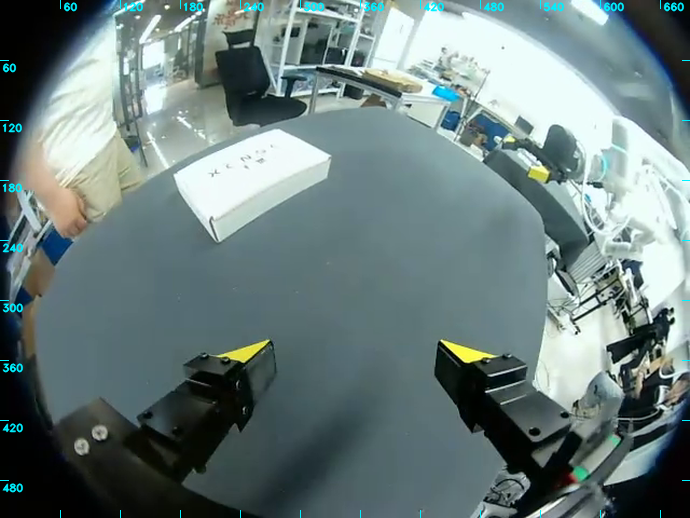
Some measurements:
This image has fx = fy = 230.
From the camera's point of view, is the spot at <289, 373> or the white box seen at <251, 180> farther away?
The white box seen at <251, 180>
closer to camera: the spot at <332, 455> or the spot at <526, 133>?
The spot at <332, 455>
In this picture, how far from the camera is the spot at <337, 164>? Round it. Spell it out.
Thirty-seven centimetres
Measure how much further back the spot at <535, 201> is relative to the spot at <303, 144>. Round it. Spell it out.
Fifty-one centimetres
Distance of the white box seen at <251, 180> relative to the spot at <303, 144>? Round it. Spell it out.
Twelve centimetres
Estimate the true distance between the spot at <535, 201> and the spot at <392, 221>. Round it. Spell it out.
One hundred four centimetres
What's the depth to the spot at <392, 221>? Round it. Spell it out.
Thirty-two centimetres
